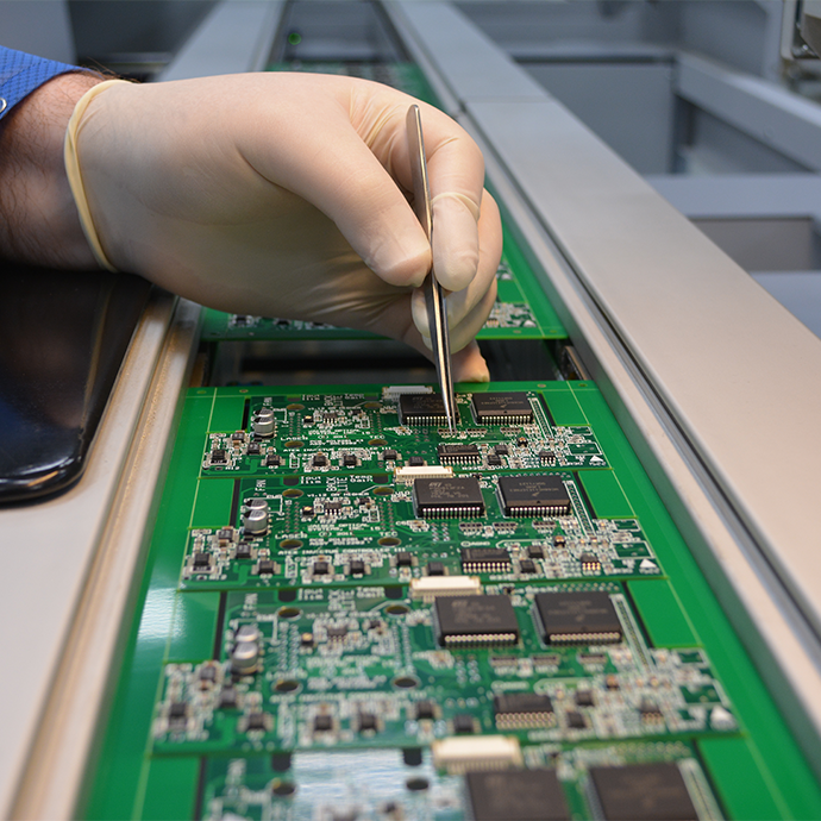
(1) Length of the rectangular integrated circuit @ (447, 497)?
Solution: 0.8 inches
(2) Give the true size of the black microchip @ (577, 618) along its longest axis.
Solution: 0.8 inches
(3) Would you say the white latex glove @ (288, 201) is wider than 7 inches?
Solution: no
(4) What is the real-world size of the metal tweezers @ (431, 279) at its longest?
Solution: 3.9 inches
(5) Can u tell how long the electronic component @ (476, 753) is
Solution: 0.8 inches
